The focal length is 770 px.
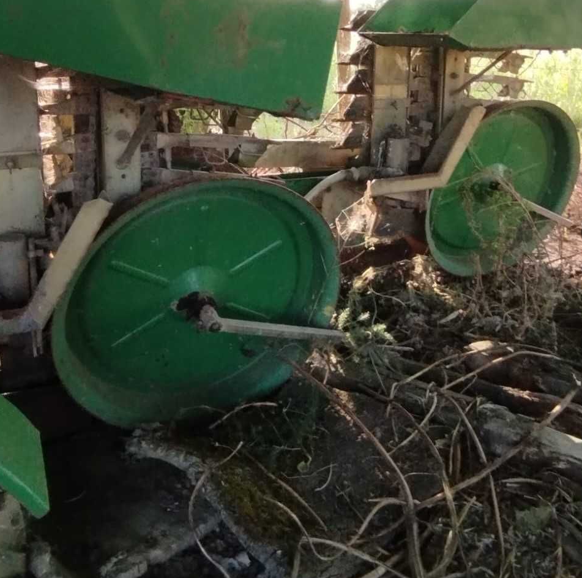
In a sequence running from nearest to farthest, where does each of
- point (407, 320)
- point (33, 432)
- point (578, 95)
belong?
point (33, 432) → point (407, 320) → point (578, 95)

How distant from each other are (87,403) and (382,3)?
2.27 metres

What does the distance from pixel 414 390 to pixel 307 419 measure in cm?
46

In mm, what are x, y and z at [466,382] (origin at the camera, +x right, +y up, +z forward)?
(678, -362, 2986)

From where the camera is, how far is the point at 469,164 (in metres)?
3.82

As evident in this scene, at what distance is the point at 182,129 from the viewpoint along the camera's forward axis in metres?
2.78

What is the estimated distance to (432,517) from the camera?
2.38 m

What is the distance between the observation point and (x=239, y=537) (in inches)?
87.0

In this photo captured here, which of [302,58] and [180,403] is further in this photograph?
[180,403]

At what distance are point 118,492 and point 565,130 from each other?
303 cm

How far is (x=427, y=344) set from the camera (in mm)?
3311

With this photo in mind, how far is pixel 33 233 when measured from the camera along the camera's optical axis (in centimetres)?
220

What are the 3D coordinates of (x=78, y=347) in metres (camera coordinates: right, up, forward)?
(-0.69, -0.19, 2.49)

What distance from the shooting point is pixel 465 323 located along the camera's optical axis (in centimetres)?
347

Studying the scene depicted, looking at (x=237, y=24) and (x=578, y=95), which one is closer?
(x=237, y=24)

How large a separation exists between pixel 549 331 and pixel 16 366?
223cm

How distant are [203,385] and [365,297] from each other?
1.12 meters

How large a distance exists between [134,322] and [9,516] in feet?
2.69

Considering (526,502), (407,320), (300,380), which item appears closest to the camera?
(526,502)

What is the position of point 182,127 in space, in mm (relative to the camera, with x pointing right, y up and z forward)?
(-392, 581, 2773)

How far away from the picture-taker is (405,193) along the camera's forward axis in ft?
11.6

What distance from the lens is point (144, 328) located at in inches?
98.8
